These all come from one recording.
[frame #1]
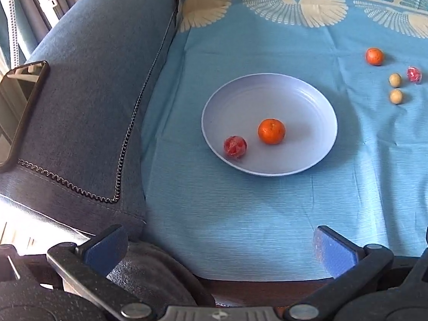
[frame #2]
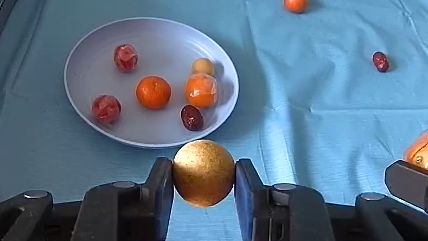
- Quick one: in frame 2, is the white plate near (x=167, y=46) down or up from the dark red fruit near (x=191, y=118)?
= up
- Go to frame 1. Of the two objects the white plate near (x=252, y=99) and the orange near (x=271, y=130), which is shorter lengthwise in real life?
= orange
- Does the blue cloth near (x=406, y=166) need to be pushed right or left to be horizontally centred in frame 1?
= left
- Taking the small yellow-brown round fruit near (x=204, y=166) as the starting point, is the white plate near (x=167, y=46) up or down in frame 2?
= up
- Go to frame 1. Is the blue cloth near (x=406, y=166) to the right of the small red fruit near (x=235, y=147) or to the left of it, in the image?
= right
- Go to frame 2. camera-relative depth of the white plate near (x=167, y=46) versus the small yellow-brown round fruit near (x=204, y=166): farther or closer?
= farther
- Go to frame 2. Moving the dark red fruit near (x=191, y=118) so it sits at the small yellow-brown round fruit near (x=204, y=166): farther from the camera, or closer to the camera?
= closer
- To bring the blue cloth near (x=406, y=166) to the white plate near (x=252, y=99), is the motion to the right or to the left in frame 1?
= left
